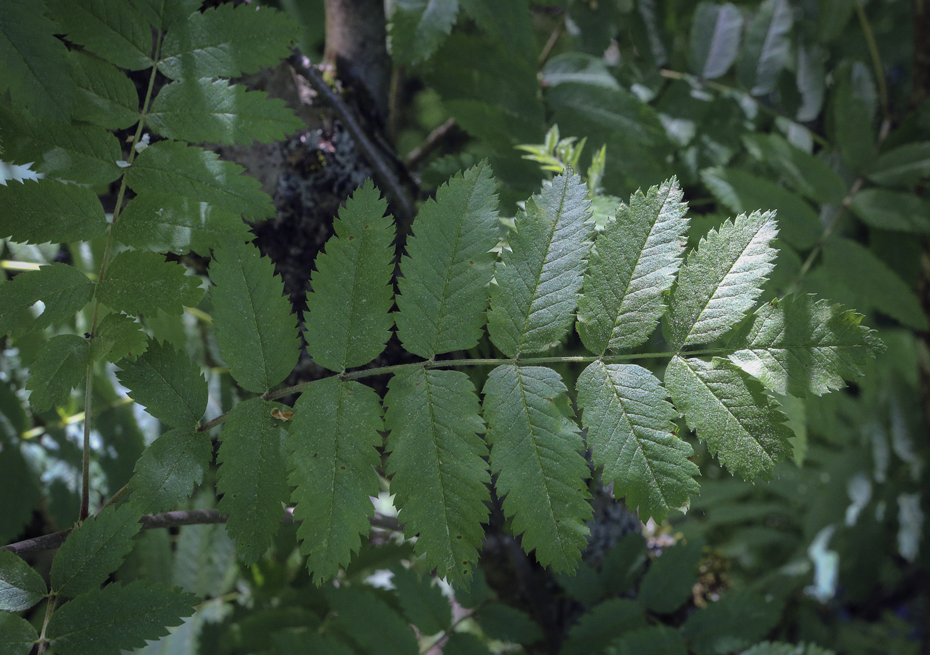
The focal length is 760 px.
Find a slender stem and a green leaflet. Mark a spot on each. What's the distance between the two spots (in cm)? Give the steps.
Slender stem: pixel (465, 363), depth ≈ 17.1 cm
Green leaflet: pixel (438, 466), depth ≈ 16.7 cm
Difference across the image ≈ 2.3 cm
Depth difference = 17.1 − 16.7 = 0.4 cm
Straight-line distance = √(difference across the image² + depth difference²) = √(2.3² + 0.4²) = 2.3 cm
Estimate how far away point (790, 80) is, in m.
0.321
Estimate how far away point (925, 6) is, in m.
0.344
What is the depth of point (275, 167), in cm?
23.4
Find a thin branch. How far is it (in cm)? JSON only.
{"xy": [357, 137], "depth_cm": 24.5}
